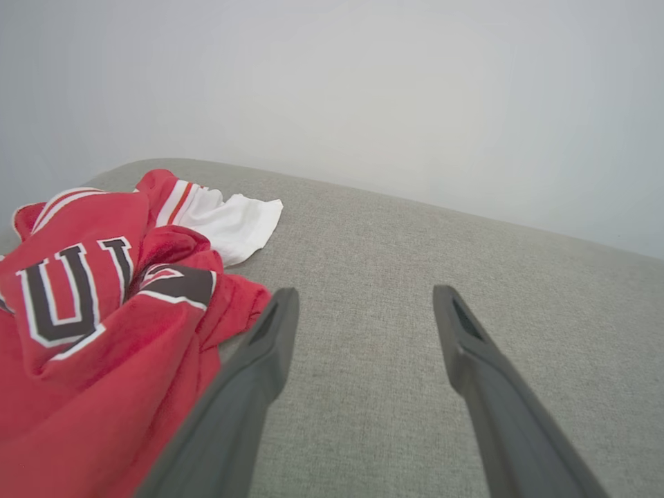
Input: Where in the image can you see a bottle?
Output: This image doesn't seem to have a bottle in it.
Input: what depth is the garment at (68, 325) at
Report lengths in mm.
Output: It's roughly 146 mm from the lens.
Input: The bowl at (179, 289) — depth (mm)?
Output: There isn't a bowl in this view.
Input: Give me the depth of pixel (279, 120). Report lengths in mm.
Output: Looks like 605 mm.
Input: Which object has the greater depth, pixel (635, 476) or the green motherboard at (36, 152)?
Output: I'd need a view that shows the green motherboard, and this one doesn't.
